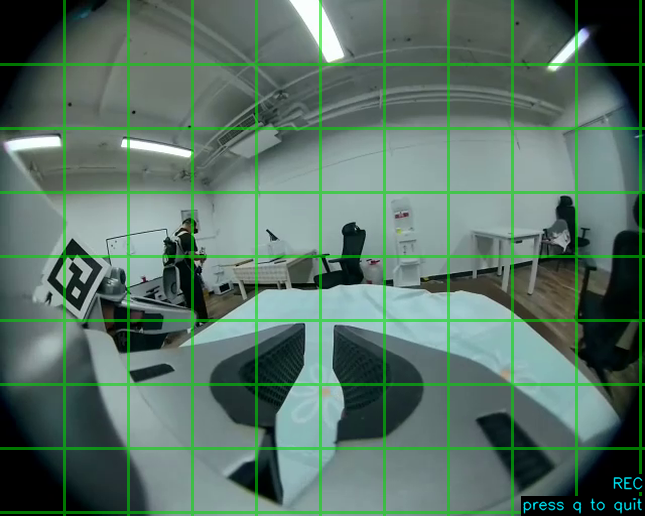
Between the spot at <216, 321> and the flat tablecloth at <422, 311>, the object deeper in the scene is the spot at <216, 321>.
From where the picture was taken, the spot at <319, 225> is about 2.60 m away.
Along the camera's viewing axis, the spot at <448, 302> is 0.38 m out.
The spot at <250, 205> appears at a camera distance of 3.10 m.
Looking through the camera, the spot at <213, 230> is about 3.66 m away.
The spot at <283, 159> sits 2.63 m from the camera.
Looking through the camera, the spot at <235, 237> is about 3.43 m away.
